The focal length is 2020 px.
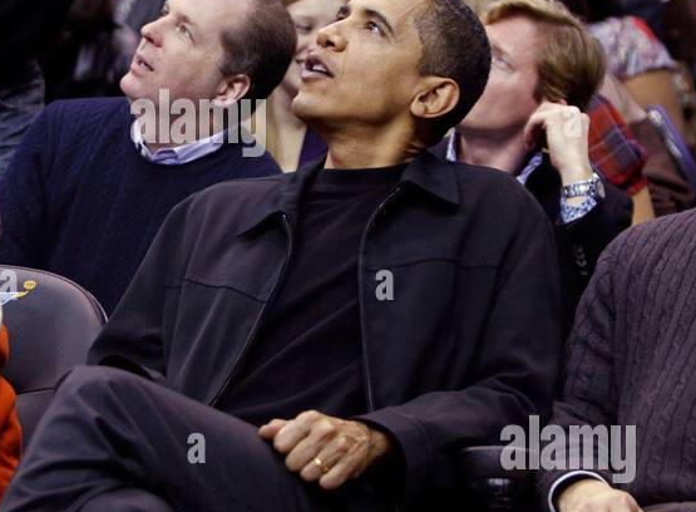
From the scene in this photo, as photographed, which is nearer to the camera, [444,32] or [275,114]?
[444,32]

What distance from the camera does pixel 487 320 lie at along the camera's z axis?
3.03m

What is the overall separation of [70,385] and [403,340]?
20.9 inches

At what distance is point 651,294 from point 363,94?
0.54 metres

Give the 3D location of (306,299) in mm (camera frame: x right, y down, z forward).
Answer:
(-62, 64, 3028)

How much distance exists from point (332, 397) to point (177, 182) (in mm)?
882

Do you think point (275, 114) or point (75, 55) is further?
point (75, 55)

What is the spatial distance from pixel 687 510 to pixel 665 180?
160 cm

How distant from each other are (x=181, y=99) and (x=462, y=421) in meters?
1.18

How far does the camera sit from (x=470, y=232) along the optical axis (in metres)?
3.05

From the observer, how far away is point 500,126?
3.85 meters

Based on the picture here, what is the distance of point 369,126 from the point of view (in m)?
3.19

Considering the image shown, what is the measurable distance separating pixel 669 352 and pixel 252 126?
5.06 ft

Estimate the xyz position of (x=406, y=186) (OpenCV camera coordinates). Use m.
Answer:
(0.09, -0.11, 3.07)

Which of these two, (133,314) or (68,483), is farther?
(133,314)

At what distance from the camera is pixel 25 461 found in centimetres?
265

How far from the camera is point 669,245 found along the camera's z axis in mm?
3084

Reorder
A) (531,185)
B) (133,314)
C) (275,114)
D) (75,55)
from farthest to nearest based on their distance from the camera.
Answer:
(75,55), (275,114), (531,185), (133,314)

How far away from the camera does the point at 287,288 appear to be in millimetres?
3037

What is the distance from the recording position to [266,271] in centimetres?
304

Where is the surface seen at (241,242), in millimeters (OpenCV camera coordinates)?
(-163, -20, 3090)

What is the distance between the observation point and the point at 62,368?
10.3 ft

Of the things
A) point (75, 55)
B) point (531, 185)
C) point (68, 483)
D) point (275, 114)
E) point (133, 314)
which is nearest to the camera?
point (68, 483)
